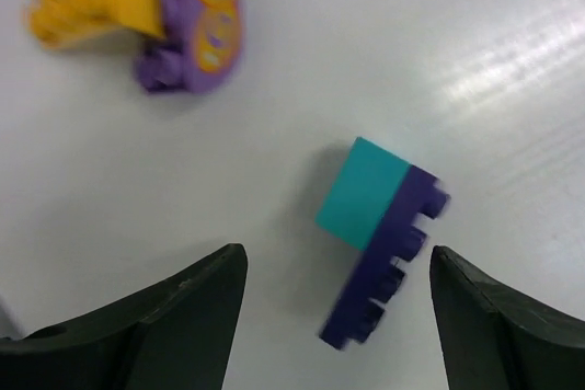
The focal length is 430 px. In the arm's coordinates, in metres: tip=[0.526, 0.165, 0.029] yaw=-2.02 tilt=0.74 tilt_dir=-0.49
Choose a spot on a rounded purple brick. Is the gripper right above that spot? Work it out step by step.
Rounded purple brick: at (433, 207)
Spot straight below the gripper: (336, 242)
Error right in the picture ≈ 0.032 m
Error up in the picture ≈ 0.018 m
Picture right, in the arm's axes = (cos(yaw), sin(yaw)) = (cos(-2.02), sin(-2.02)) = (-0.434, -0.901)
Picture up, in the arm's axes = (-sin(yaw), cos(yaw)) = (0.901, -0.434)
Move = error right × picture right + error up × picture up = 0.032 × (-0.434, -0.901) + 0.018 × (0.901, -0.434) = (0.002, -0.037) m
New position = tip + move = (0.526, 0.165) + (0.002, -0.037) = (0.528, 0.128) m
Distance to move = √(0.002² + (-0.037)²) = 0.037 m
Lined up (within 0.02 m)? 0.037 ≥ 0.02, so no
